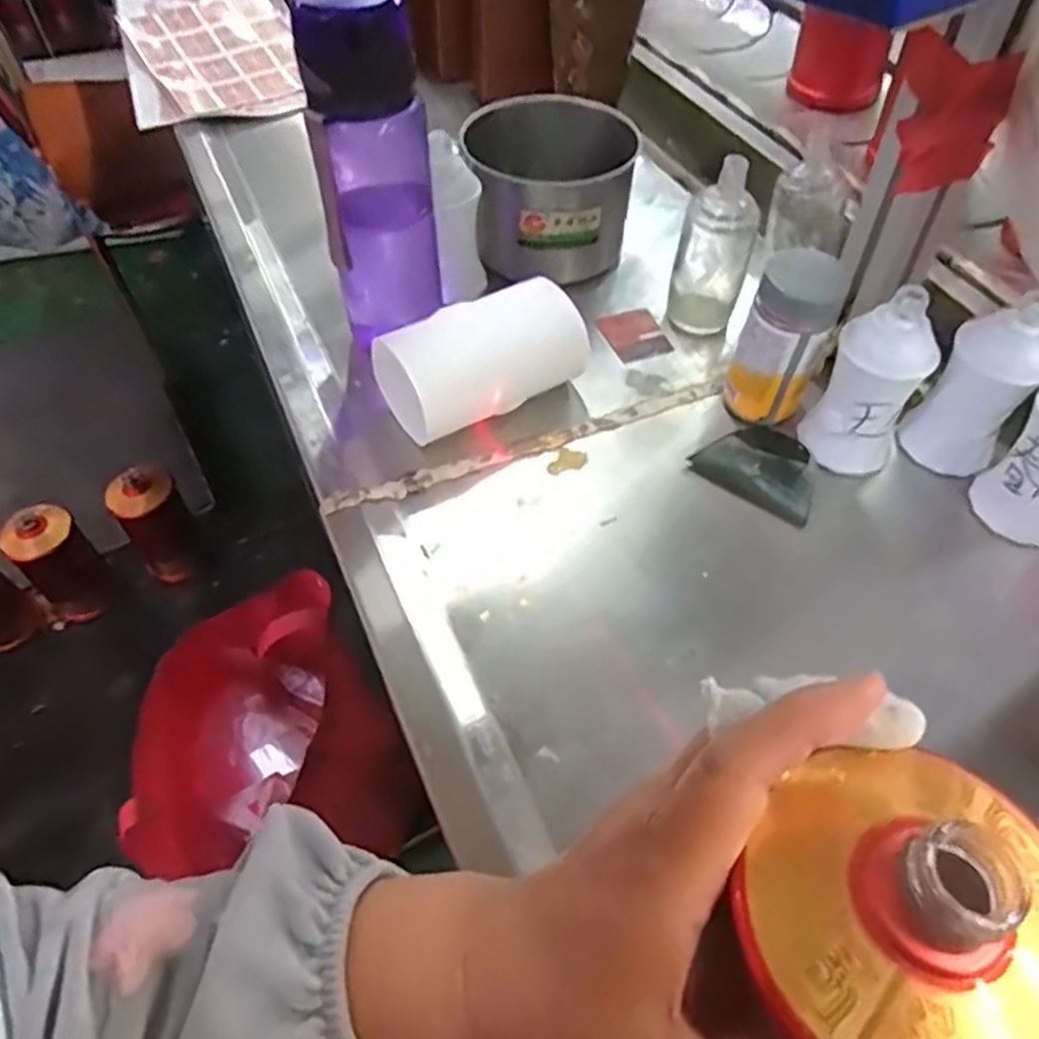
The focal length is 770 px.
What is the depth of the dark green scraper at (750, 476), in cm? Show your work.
Opposite edges: (689, 456), (808, 519)
Physical size ≈ 8.9 cm
Size in pixels = √((808 - 689)² + (519 - 456)²) = 135 px
Depth = focal length × physical size / size in pixels = 770 × 8.9 / 135 = 50.8 cm
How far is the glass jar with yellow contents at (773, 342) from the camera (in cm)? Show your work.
Opposite edges: (816, 249), (751, 422)
Physical size ≈ 11.9 cm
Size in pixels = √((816 - 751)² + (422 - 249)²) = 185 px
Depth = focal length × physical size / size in pixels = 770 × 11.9 / 185 = 49.5 cm
